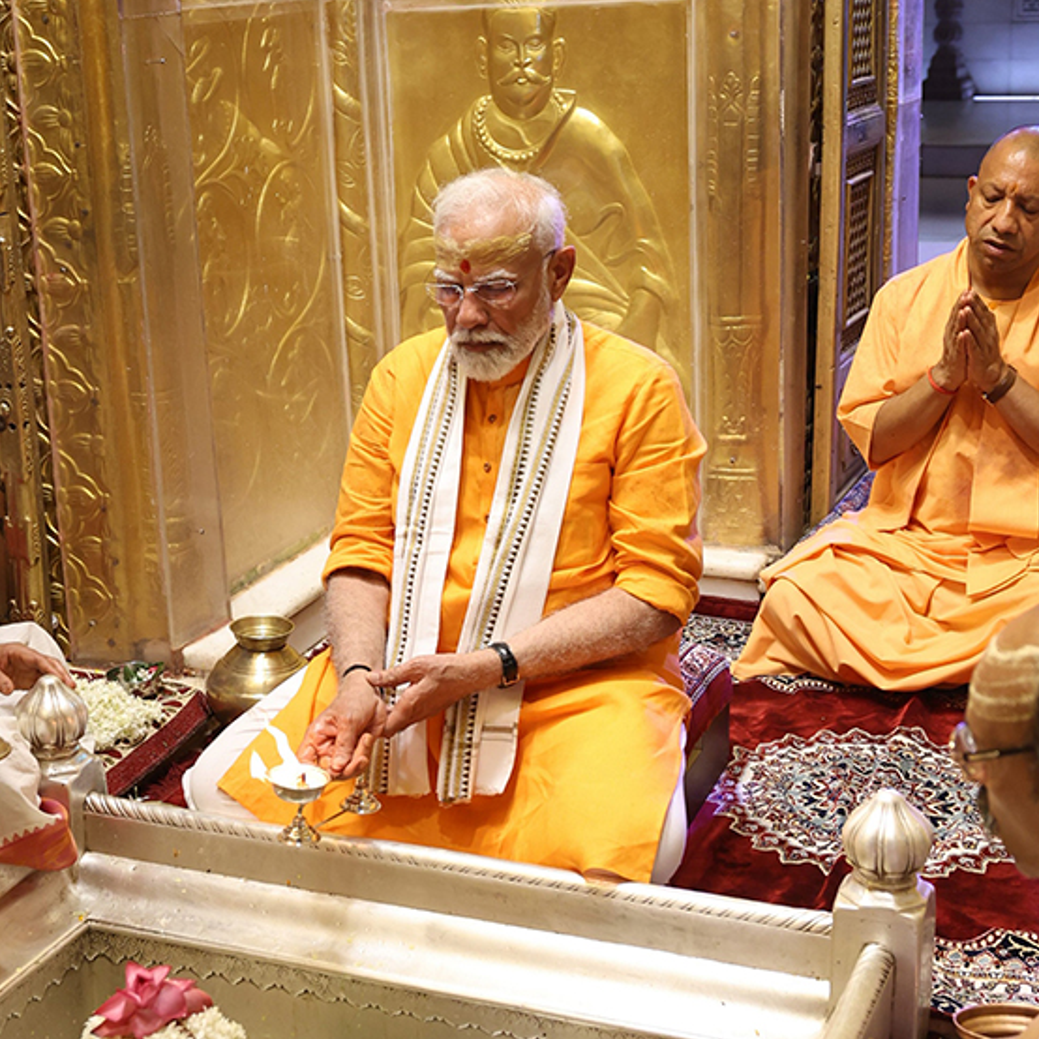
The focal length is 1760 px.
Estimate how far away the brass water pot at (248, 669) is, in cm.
488.3
